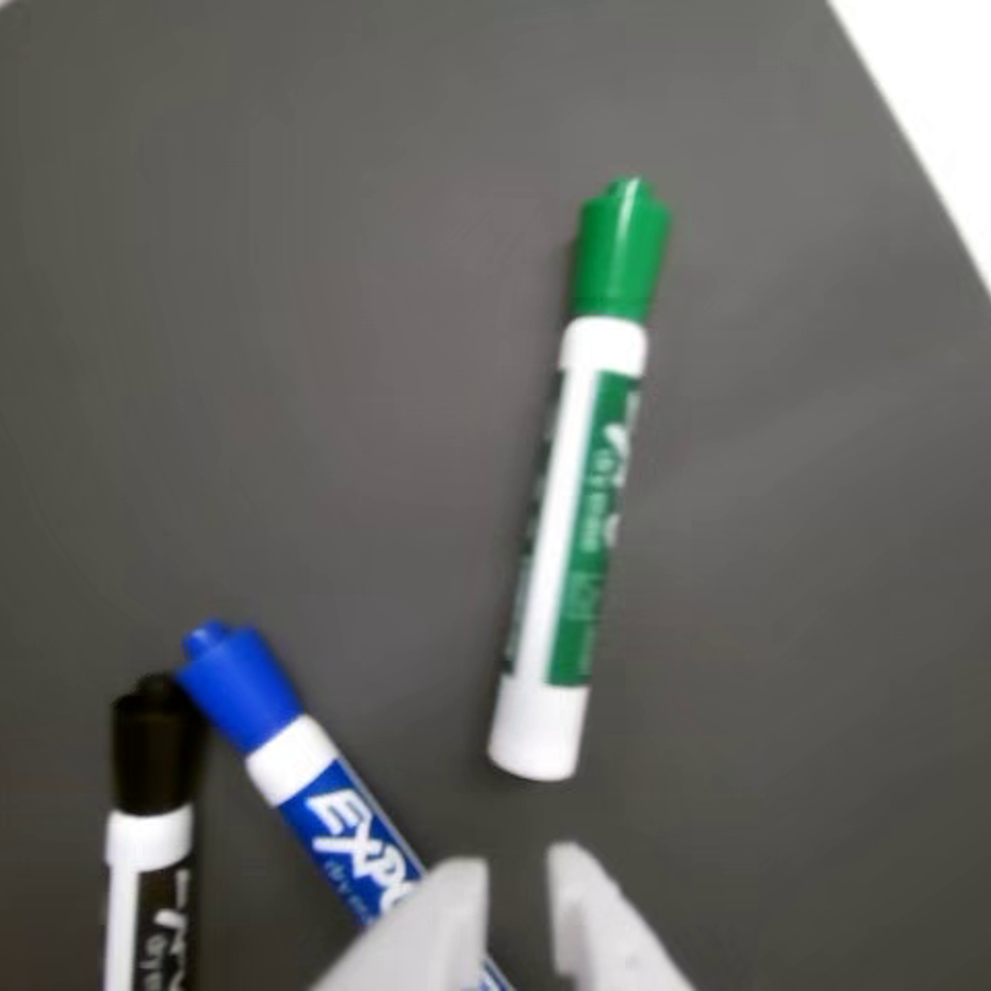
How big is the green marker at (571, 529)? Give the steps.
Actual span ≈ 13.2 cm
Edge pixels: (528, 779), (632, 179)
Span in the image = √((632 - 528)² + (779 - 179)²) = 609 px
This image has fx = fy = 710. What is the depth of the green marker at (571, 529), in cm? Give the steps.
Distance from the camera = focal length × actual span / span in the image = 710 × 13.2 / 609 = 15.4 cm
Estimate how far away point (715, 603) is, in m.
0.17
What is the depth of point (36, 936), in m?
0.19
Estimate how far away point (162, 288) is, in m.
0.18
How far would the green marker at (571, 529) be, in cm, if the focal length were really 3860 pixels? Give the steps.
Distance from the camera = focal length × actual span / span in the image = 3860 × 13.2 / 609 = 83.7 cm
